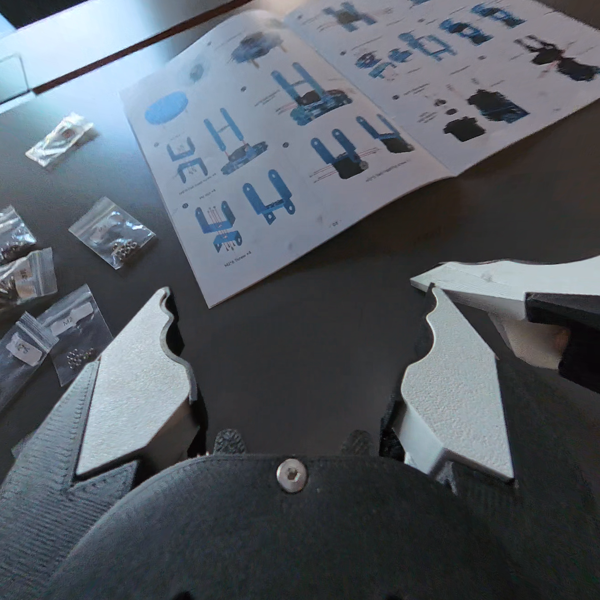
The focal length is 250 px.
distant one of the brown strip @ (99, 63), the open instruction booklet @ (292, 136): the brown strip
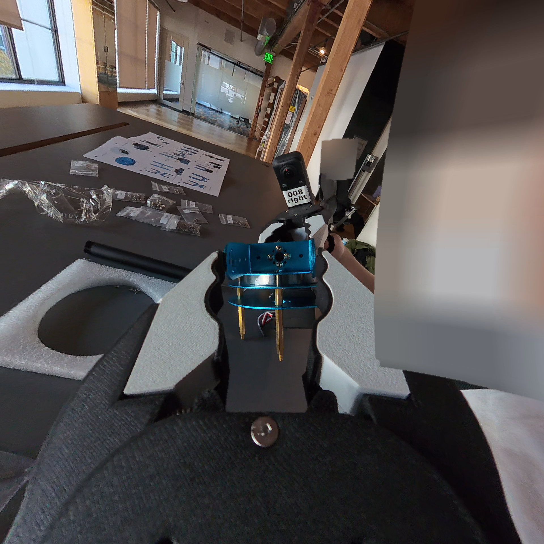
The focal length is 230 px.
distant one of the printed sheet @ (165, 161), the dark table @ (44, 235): the printed sheet
